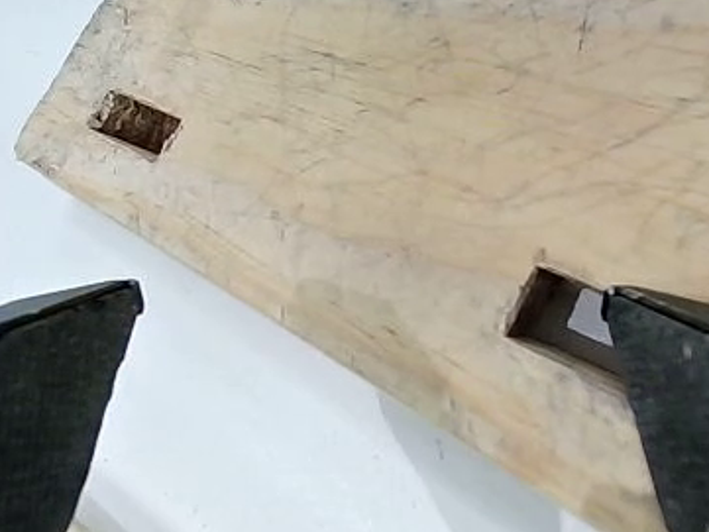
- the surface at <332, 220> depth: 12.4 cm
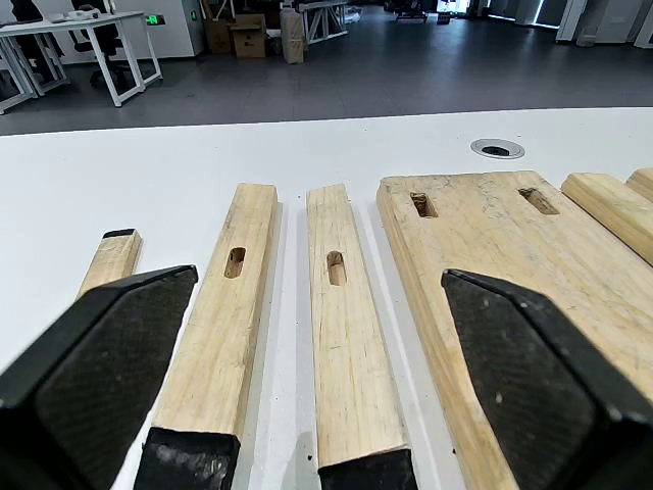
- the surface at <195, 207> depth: 28.9 cm
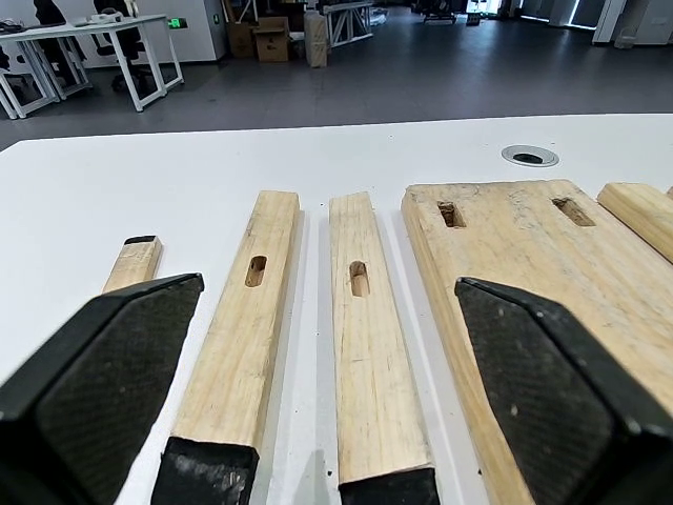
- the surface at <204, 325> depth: 19.7 cm
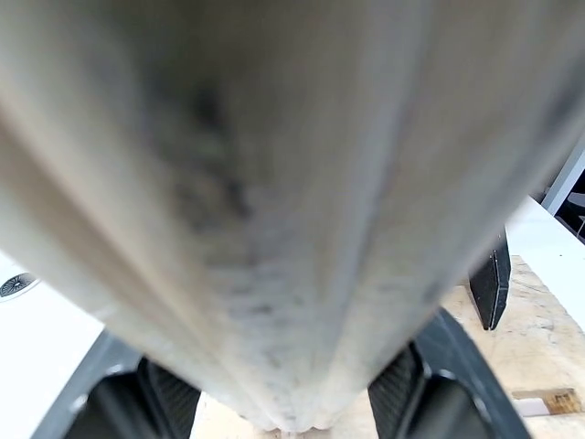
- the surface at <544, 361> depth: 17.4 cm
